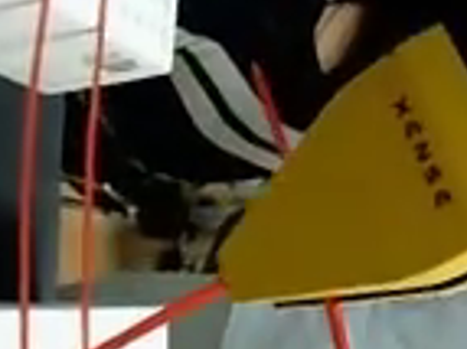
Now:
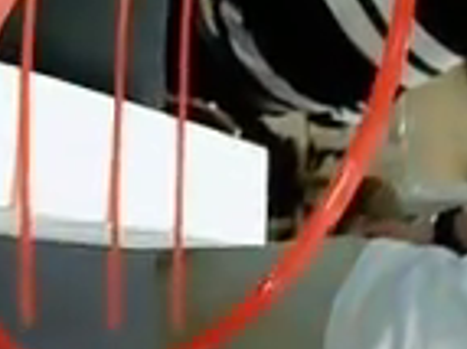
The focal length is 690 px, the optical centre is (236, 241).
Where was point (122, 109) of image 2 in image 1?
[30, 316]
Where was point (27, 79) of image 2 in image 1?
out of view
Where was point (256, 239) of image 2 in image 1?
out of view
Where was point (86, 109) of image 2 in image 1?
out of view
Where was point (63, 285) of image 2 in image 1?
out of view
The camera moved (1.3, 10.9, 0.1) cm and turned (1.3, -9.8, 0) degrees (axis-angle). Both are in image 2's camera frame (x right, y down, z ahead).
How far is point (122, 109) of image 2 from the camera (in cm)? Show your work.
Match in image 1: (30, 316)
Lens distortion: too large to triangulate
Estimated depth ≈ 33.1 cm
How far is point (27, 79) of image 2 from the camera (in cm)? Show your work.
Match in image 1: out of view, so can't triangulate
Estimated depth ≈ 28.4 cm
